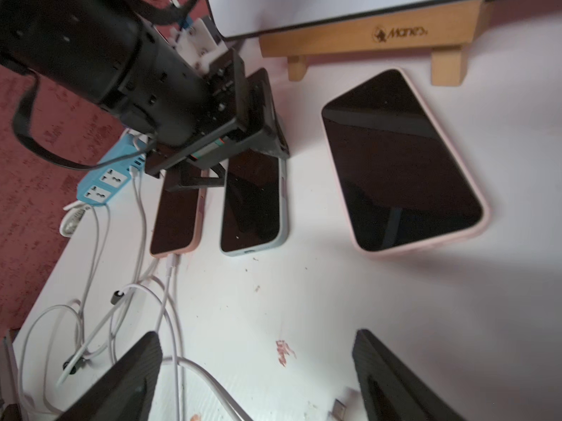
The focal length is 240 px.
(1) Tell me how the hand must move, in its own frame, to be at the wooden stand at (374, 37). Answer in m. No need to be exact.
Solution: Move the gripper 0.08m right, 0.11m up and 0.14m forward.
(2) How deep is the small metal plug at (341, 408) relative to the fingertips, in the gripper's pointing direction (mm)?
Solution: 16mm or so.
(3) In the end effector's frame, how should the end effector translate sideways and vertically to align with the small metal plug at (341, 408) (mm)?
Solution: Go 51mm right and 73mm down.
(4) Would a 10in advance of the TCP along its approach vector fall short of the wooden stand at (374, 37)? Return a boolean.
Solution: false
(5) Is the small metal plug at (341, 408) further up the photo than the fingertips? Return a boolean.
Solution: False.
